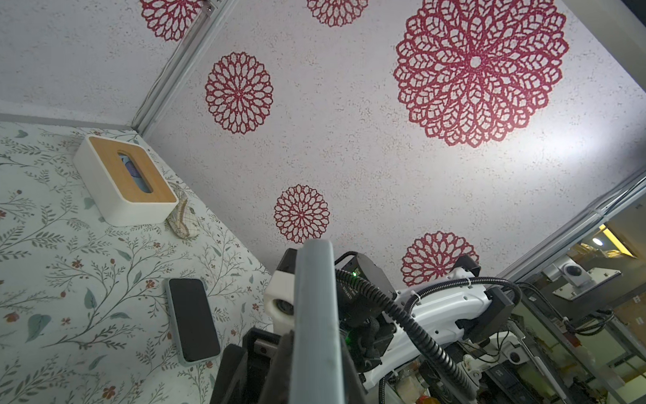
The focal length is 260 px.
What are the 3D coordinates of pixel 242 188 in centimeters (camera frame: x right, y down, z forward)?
(-25.4, -4.0, 78.4)

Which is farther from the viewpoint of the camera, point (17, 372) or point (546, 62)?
point (546, 62)

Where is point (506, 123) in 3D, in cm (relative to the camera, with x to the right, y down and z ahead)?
(46.3, -18.6, 67.4)

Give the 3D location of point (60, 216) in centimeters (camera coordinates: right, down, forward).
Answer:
(-43.3, 2.2, 40.2)

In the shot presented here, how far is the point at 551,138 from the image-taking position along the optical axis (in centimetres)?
67.0

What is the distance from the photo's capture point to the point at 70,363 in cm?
29.5

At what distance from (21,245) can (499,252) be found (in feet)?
3.259

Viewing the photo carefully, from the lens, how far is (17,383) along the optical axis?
0.832ft

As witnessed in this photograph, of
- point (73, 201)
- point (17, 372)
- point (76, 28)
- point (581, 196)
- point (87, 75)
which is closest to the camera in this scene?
point (17, 372)

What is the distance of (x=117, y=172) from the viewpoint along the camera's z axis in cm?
47.7

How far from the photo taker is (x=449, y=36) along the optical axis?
2.123 ft

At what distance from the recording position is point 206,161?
78.3 centimetres

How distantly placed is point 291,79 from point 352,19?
20.8 cm

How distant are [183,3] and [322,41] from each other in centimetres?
35.4

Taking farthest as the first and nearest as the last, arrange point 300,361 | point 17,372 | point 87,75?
point 87,75, point 17,372, point 300,361

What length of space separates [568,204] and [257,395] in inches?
35.76

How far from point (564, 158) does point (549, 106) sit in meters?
0.130

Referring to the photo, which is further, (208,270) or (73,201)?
(208,270)

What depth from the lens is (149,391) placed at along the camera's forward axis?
33.7cm

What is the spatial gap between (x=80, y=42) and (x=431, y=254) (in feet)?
3.140

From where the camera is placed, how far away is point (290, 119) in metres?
0.730

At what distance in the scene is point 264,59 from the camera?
70.7cm

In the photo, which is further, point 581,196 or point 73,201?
point 581,196
